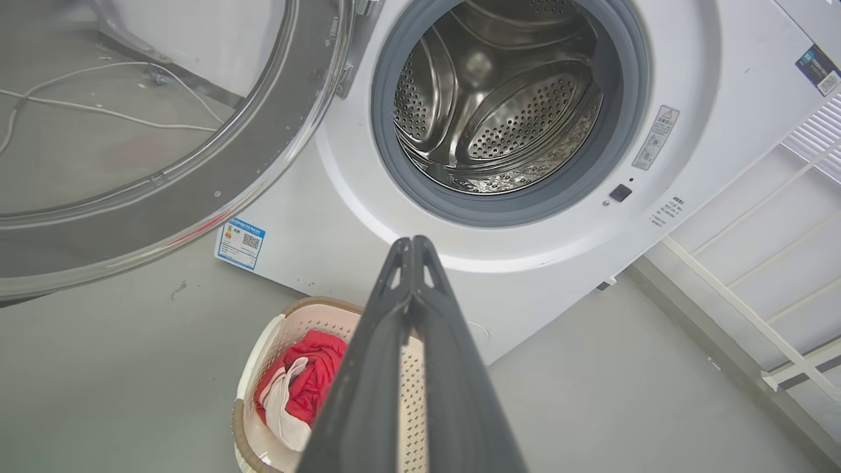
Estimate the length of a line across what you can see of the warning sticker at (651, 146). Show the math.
True size ≈ 8.1 cm
Opposite edges: (641, 168), (671, 108)
Apparent size = √((671 - 641)² + (168 - 108)²) = 67 px
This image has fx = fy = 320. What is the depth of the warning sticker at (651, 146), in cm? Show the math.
Depth = focal length · true size / apparent size = 320 · 8.1 / 67 = 38.7 cm
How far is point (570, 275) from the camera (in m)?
0.534
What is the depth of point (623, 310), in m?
1.311
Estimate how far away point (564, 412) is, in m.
0.770
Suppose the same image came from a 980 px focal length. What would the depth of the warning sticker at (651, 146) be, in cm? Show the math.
Depth = focal length · true size / apparent size = 980 · 8.1 / 67 = 118.5 cm
